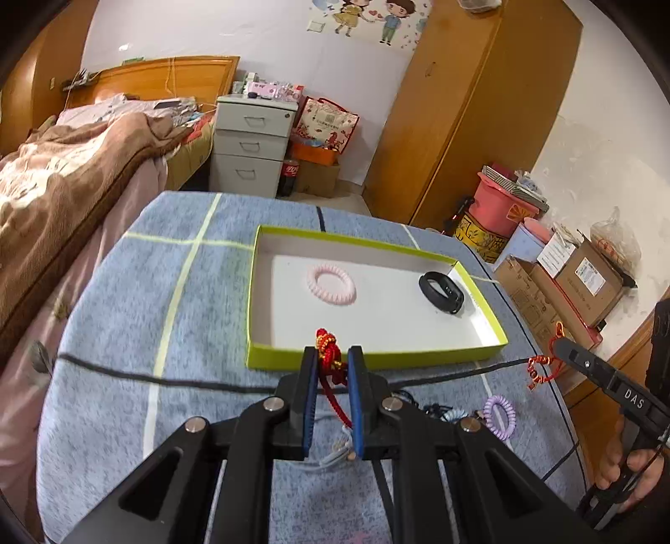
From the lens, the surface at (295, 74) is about 47.0 inches away.
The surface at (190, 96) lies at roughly 42.0 inches from the camera.
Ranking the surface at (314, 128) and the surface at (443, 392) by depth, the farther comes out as the surface at (314, 128).
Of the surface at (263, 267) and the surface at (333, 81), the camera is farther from the surface at (333, 81).
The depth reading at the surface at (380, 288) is 11.5 inches.
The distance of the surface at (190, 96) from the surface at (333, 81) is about 35.7 inches.
